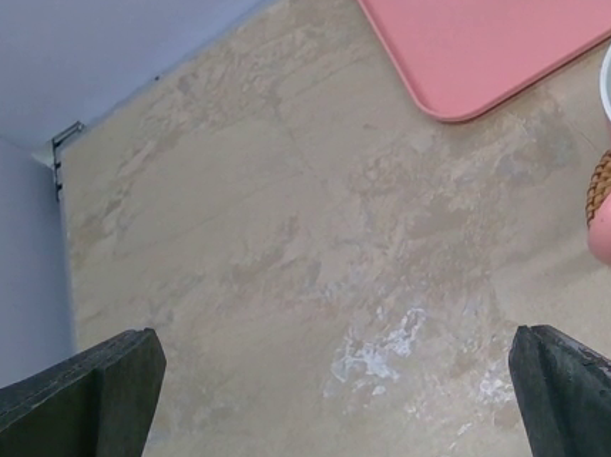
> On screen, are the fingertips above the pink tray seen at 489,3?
No
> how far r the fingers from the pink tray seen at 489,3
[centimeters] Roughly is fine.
Approx. 35 centimeters
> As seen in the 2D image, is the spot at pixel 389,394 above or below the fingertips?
Below
